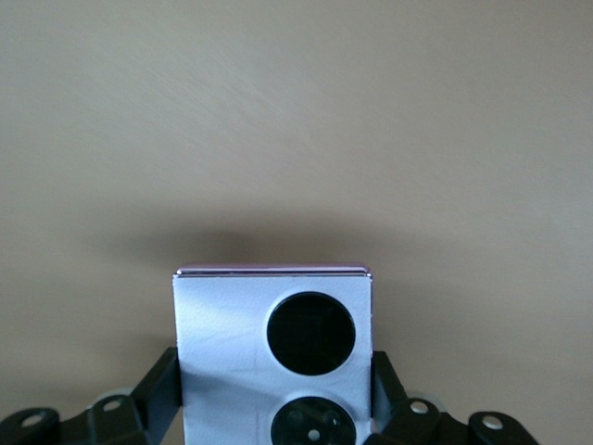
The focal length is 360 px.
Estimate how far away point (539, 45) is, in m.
0.195
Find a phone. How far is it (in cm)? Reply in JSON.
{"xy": [274, 337], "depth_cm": 13.3}
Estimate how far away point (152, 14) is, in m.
0.174
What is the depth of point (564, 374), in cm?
22.8
